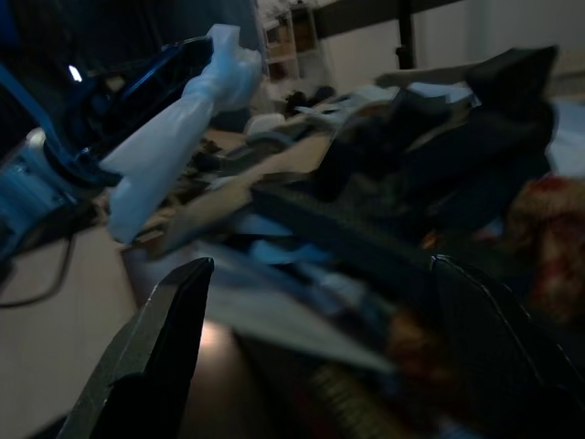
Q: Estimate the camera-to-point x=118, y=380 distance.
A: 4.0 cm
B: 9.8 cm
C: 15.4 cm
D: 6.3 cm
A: D: 6.3 cm
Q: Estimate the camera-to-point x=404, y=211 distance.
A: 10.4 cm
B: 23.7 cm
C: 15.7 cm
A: C: 15.7 cm
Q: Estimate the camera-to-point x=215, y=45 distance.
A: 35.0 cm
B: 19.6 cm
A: B: 19.6 cm
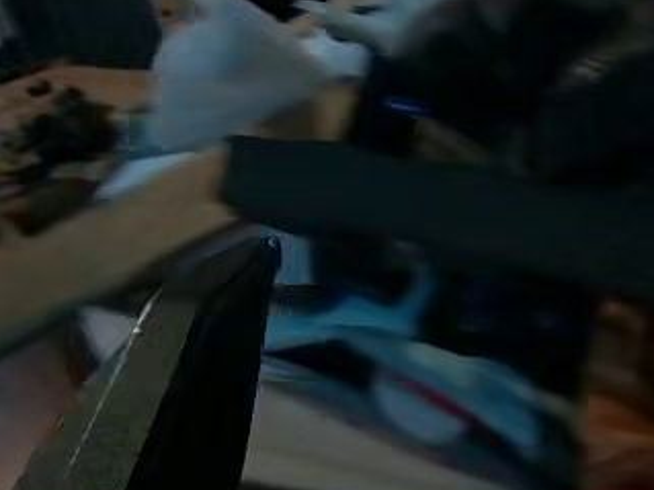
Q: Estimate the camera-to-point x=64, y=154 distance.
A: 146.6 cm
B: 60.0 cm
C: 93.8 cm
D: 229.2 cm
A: C: 93.8 cm
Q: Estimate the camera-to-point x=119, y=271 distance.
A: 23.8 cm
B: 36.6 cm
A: A: 23.8 cm
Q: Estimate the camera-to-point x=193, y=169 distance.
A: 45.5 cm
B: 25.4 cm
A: B: 25.4 cm
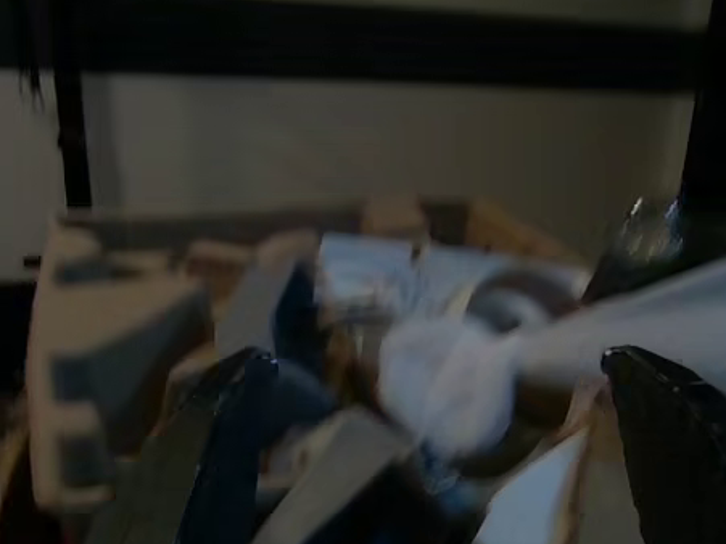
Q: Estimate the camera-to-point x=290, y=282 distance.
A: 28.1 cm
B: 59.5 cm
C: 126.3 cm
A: A: 28.1 cm
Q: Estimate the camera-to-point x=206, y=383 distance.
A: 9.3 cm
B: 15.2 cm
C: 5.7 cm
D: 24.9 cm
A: A: 9.3 cm
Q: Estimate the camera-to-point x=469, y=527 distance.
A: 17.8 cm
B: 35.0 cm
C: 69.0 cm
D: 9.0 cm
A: A: 17.8 cm
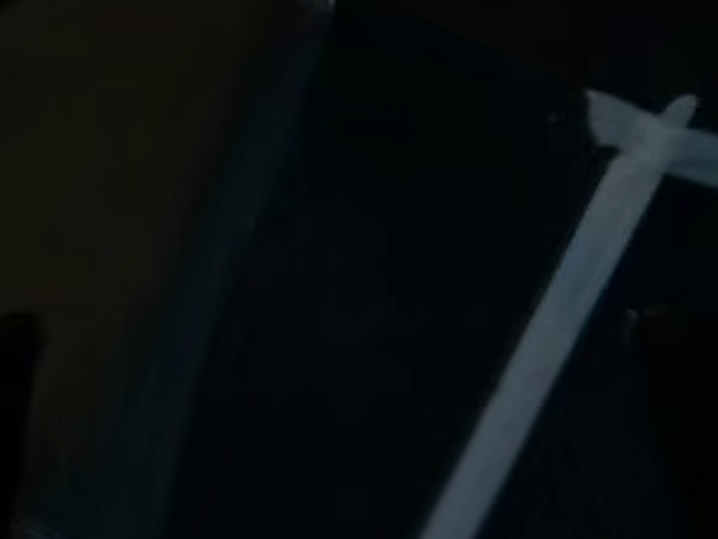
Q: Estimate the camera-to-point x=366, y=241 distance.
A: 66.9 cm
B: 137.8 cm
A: A: 66.9 cm
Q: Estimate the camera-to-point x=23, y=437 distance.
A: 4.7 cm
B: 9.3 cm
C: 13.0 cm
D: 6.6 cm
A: B: 9.3 cm
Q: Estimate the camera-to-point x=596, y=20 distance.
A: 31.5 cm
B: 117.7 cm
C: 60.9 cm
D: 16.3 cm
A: C: 60.9 cm
